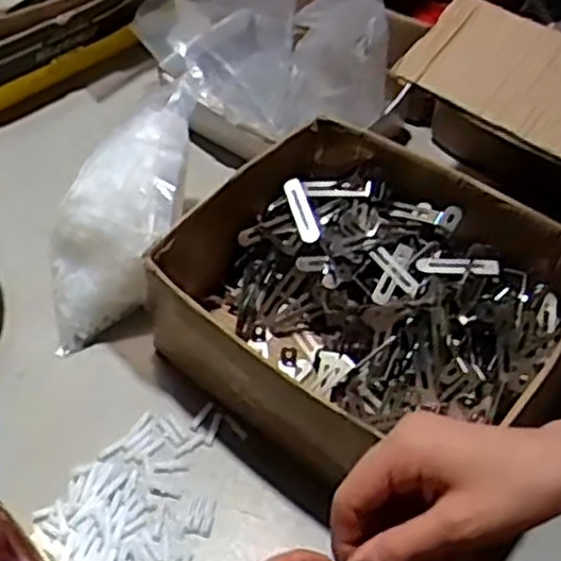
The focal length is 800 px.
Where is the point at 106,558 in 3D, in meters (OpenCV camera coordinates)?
(-0.132, 0.212, 0.607)

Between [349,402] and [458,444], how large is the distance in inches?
11.05

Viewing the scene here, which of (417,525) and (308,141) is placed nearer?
(417,525)

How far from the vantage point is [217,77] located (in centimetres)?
95.4

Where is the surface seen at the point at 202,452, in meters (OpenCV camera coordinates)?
(-0.066, 0.145, 0.676)

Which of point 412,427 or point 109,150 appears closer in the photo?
point 412,427

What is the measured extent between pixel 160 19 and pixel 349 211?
36.6 centimetres

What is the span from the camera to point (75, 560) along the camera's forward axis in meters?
0.60

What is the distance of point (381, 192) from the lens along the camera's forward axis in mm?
777

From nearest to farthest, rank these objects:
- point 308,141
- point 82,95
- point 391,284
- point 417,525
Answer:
1. point 417,525
2. point 391,284
3. point 308,141
4. point 82,95

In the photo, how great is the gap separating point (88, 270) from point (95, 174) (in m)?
0.09

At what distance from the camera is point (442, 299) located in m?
0.70

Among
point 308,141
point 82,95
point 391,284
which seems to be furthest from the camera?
point 82,95

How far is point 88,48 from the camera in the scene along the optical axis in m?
0.94

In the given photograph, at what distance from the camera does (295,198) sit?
0.78 m

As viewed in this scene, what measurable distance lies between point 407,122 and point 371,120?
3.28 inches

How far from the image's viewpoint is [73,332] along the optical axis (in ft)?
2.39

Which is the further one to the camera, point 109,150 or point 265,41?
point 265,41

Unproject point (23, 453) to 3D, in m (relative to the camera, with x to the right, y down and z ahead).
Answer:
(-0.223, 0.150, 0.689)

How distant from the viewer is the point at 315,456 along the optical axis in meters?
0.64

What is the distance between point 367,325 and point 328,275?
0.06 meters

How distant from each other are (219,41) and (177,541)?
63.9 cm

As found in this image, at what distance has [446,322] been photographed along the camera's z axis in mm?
689
